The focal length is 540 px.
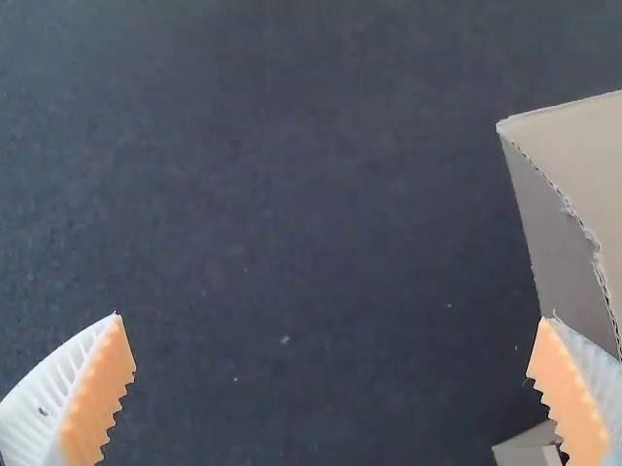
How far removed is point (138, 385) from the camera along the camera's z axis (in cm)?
28.6

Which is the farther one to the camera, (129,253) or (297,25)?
(297,25)

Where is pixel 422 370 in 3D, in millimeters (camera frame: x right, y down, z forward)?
(48, 71, 288)

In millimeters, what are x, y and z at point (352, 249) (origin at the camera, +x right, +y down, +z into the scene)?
(10, 4, 316)

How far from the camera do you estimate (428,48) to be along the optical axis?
0.377m

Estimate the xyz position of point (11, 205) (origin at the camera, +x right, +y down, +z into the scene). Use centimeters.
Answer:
(-24.6, -2.8, 33.4)

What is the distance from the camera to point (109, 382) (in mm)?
109

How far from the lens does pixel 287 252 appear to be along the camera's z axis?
316 millimetres

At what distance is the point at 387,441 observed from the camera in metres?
0.273

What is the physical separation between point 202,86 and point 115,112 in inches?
2.78

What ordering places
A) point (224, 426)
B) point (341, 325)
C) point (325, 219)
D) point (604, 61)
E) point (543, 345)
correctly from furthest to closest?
point (604, 61) → point (325, 219) → point (341, 325) → point (224, 426) → point (543, 345)

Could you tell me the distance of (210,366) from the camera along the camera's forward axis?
11.44 inches

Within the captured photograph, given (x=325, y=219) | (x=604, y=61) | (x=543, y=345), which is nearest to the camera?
(x=543, y=345)

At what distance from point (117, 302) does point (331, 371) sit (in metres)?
0.138

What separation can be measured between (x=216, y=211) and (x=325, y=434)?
0.151 meters

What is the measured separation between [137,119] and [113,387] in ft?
0.950

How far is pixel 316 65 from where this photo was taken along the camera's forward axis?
14.61 inches

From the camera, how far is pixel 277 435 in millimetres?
276

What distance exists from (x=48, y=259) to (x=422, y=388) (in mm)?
256

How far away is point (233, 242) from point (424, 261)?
0.114 meters

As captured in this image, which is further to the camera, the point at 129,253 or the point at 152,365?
the point at 129,253

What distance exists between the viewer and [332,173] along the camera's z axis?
33.6 cm

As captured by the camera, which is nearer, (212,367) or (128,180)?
(212,367)
